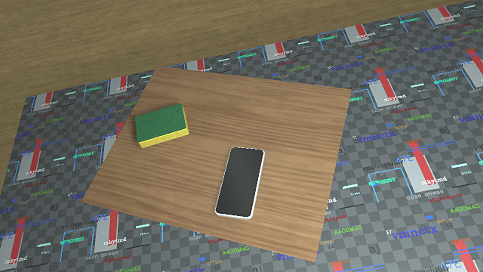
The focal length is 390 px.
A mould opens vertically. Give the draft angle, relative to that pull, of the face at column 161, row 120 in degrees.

90 deg

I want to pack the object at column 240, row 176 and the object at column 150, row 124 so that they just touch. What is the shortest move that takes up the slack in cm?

10.3 centimetres

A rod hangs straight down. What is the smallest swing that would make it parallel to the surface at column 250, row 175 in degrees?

90 deg

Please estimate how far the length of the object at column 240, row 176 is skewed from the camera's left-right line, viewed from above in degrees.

78 deg

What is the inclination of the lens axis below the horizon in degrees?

54 deg

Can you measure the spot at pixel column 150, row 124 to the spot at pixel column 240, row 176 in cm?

22.6 centimetres

